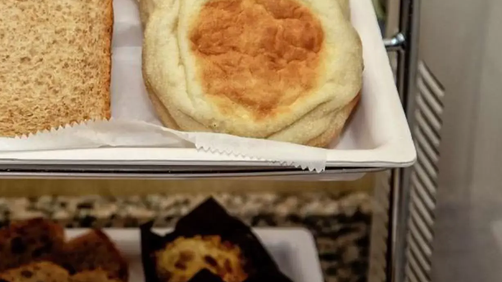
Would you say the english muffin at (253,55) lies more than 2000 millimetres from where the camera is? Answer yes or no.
No.

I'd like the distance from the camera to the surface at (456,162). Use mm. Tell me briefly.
Its depth is about 1042 millimetres.

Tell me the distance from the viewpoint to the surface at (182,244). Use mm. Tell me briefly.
I'd estimate 1115 millimetres.

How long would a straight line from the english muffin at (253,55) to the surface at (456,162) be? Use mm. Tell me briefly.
It comes to 190 millimetres.

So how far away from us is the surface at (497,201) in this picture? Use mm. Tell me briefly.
The camera is 990 millimetres from the surface at (497,201).

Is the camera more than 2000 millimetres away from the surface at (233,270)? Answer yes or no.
No.

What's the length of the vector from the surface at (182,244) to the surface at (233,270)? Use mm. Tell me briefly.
~30 millimetres

